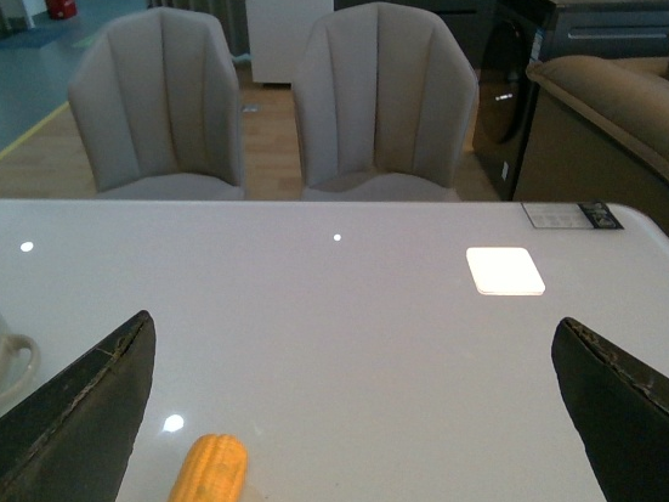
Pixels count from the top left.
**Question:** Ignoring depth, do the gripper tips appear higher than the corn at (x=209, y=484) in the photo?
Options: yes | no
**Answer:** yes

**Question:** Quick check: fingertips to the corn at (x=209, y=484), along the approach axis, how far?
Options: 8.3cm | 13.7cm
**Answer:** 13.7cm

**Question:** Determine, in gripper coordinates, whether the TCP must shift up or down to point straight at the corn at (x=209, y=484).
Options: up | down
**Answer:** down

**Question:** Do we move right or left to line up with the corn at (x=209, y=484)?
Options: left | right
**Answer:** left

